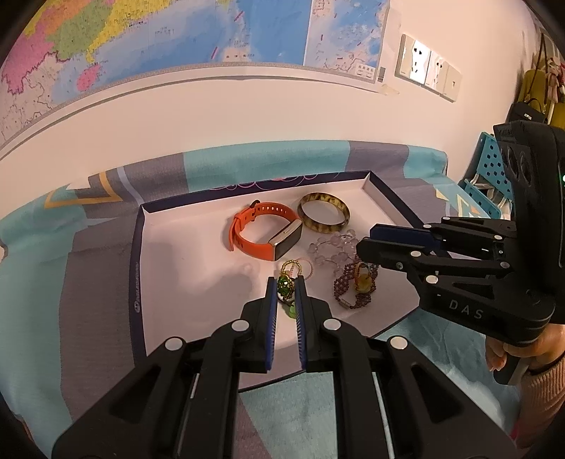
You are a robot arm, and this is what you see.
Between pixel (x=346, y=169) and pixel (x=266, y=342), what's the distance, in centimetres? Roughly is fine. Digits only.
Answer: 33
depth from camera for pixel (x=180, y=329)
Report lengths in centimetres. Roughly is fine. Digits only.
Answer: 14
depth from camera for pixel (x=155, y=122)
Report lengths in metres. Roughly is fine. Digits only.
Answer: 0.21
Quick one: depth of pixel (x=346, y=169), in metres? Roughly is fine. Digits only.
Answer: 0.35
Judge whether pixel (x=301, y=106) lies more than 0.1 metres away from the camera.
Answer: yep
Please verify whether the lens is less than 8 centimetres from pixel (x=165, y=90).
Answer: nope
